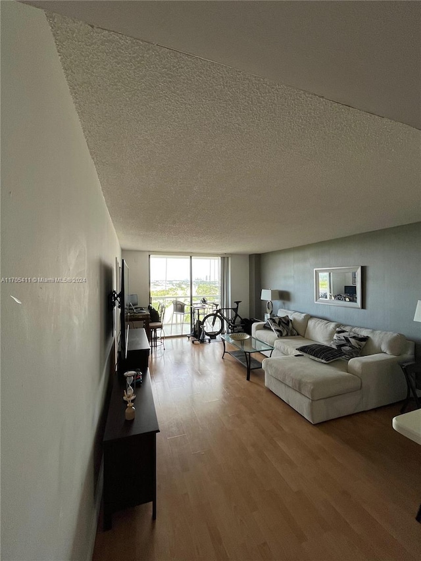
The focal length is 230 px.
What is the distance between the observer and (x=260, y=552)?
132 centimetres

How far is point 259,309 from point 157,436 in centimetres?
483

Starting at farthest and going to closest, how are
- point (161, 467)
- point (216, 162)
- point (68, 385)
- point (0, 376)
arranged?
1. point (161, 467)
2. point (216, 162)
3. point (68, 385)
4. point (0, 376)

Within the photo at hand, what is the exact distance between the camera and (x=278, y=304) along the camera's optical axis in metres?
5.82

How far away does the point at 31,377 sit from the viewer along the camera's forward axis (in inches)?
21.1

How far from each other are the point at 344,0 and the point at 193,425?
116 inches

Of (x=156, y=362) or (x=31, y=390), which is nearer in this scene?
(x=31, y=390)

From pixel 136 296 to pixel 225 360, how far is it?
265 cm

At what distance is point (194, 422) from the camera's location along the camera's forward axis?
2.48 m

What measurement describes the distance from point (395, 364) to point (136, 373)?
3048 mm

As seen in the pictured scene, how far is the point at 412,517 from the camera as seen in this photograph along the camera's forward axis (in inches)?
59.6

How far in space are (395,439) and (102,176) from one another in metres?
3.51

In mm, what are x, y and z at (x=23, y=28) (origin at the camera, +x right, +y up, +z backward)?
(-411, 553, -500)

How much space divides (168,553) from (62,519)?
3.22 ft

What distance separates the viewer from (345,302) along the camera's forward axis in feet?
13.1

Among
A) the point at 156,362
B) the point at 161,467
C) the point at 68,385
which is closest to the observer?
the point at 68,385

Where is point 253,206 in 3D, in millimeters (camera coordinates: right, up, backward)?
(430, 741, -2270)

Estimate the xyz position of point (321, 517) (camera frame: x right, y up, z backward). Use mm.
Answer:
(739, -1573, -1508)

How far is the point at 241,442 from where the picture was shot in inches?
86.4

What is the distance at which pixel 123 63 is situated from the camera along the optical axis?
2.50 feet

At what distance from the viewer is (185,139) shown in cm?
118

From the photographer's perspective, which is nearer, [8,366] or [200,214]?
[8,366]

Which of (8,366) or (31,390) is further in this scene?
(31,390)
